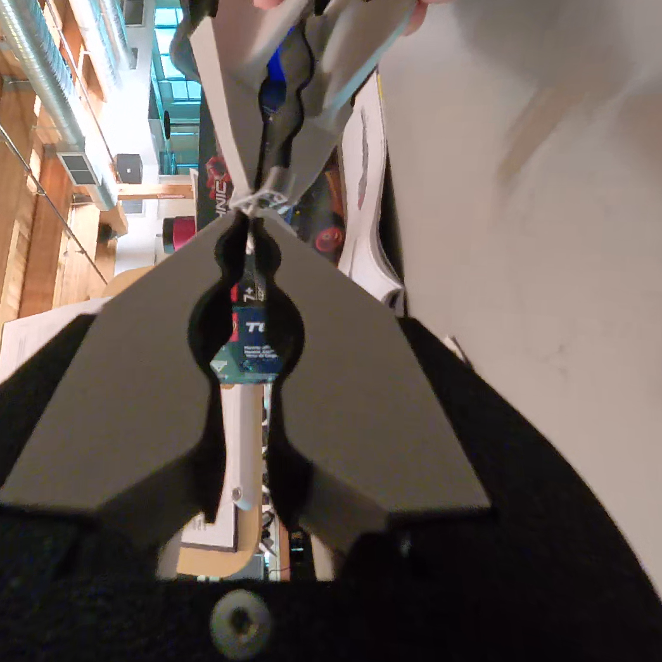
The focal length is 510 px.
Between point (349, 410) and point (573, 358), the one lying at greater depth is point (573, 358).
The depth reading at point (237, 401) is 519 millimeters.
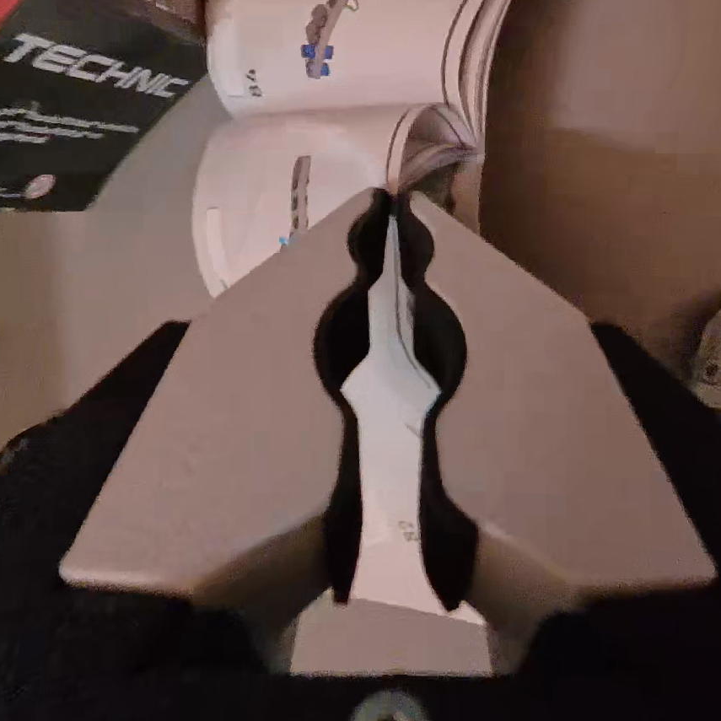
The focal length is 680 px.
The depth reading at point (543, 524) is 72 millimeters.
